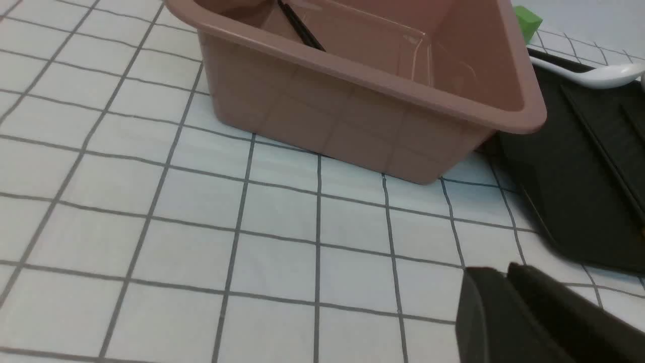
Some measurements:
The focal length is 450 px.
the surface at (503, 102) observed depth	29.2 cm
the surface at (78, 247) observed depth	22.6 cm
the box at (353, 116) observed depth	27.6 cm
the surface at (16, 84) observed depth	28.9 cm
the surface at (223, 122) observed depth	31.1 cm
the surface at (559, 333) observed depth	9.0 cm
